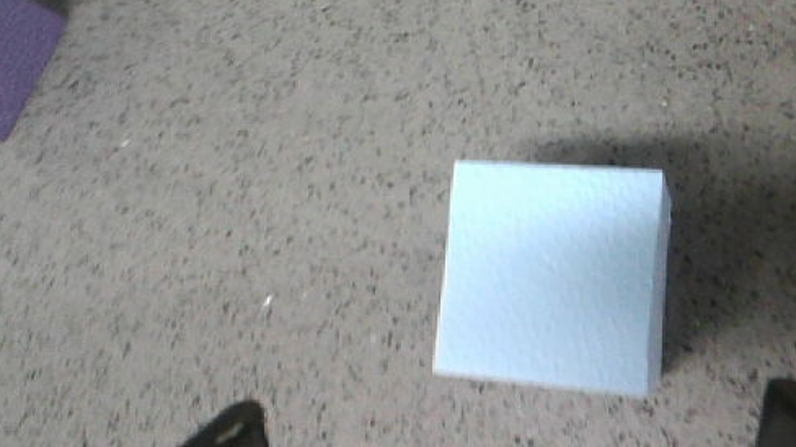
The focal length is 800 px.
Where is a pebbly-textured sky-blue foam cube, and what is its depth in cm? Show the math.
Pixel: (557, 247)
Endpoints: (545, 385), (561, 166)
Apparent span = sqrt((561 - 545)**2 + (385 - 166)**2) = 220 px
Real span ~ 6.1 cm
Distance from the camera = focal length * real span / apparent span = 800 * 6.1 / 220 = 22.2 cm
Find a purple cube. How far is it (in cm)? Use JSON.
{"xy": [25, 30], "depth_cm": 33.5}
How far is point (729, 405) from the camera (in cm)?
26.1
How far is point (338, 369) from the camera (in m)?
0.297
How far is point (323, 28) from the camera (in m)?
0.320
